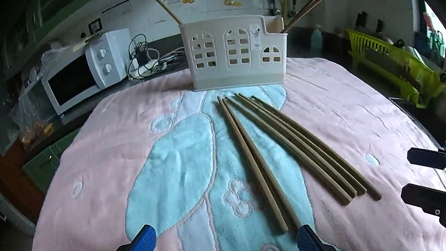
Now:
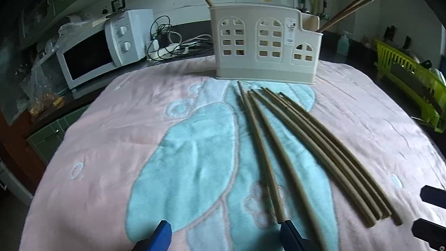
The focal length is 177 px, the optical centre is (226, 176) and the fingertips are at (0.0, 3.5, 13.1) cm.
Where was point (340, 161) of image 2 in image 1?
[310, 150]
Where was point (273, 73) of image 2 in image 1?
[244, 78]
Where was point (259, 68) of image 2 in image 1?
[231, 75]
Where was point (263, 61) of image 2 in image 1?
[234, 69]
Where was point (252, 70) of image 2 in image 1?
[225, 78]
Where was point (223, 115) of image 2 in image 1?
[200, 124]
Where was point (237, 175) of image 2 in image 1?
[216, 175]
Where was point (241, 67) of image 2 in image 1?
[214, 77]
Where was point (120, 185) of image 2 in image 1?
[118, 197]
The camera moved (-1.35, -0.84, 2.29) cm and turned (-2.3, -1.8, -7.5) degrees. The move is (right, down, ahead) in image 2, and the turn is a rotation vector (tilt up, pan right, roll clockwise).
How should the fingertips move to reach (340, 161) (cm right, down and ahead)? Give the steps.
In image 1: (310, 150)
Lens distortion: too large to triangulate
Estimated depth ≈ 15.1 cm
Right of the camera ≈ 11.4 cm
Down from the camera ≈ -1.5 cm
From the fingertips = (right, down, depth) − fingertips = (11.4, -1.5, 15.1) − (0.0, 3.5, 13.1) = (11.4, -5.0, 2.0) cm
Would the fingertips close on that exact spot? no
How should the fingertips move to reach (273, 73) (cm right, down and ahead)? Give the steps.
In image 1: (244, 78)
Lens distortion: too large to triangulate
Estimated depth ≈ 26.6 cm
Right of the camera ≈ 8.2 cm
Down from the camera ≈ -18.1 cm
From the fingertips = (right, down, depth) − fingertips = (8.2, -18.1, 26.6) − (0.0, 3.5, 13.1) = (8.2, -21.6, 13.5) cm
Would the fingertips close on that exact spot? no
